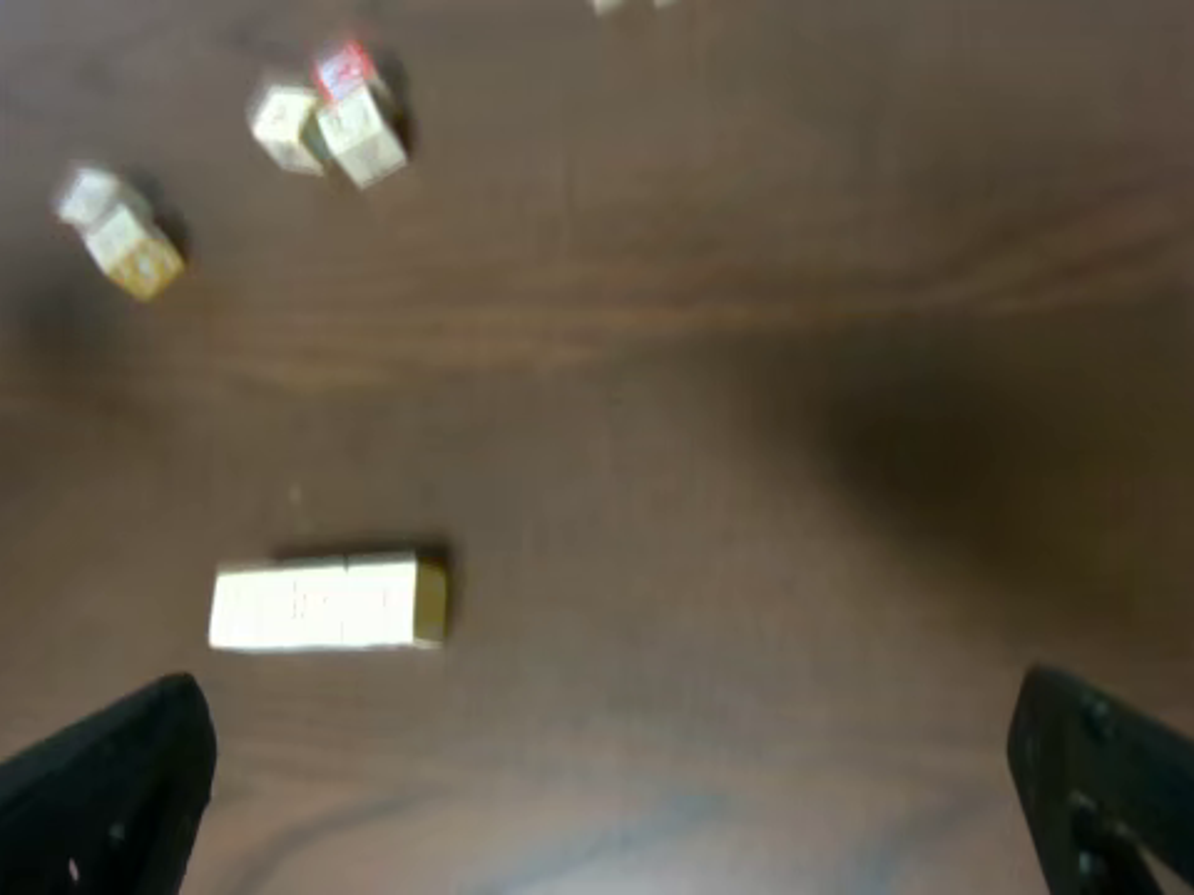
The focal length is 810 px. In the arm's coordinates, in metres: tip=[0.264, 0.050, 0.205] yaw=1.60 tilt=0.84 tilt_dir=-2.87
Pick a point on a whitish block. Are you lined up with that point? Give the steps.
Whitish block: pixel (349, 600)
Where the gripper would land if lowered straight down: (751, 755)
Gap right in the picture ~ -0.147 m
Gap up in the picture ~ 0.056 m
Picture right, in the arm's axes = (cos(yaw), sin(yaw)) = (cos(1.60), sin(1.60)) = (-0.029, 1.000)
Picture up, in the arm's axes = (-sin(yaw), cos(yaw)) = (-1.000, -0.029)
Move = gap right * picture right + gap up * picture up = -0.147 * (-0.029, 1.000) + 0.056 * (-1.000, -0.029) = (-0.052, -0.149) m
Target = tip + move = (0.264, 0.050) + (-0.052, -0.149) = (0.212, -0.099) m
Length of the move = sqrt((-0.052)**2 + (-0.149)**2) = 0.158 m
Lined up (within 0.02 m)? 0.158 >= 0.02, so no
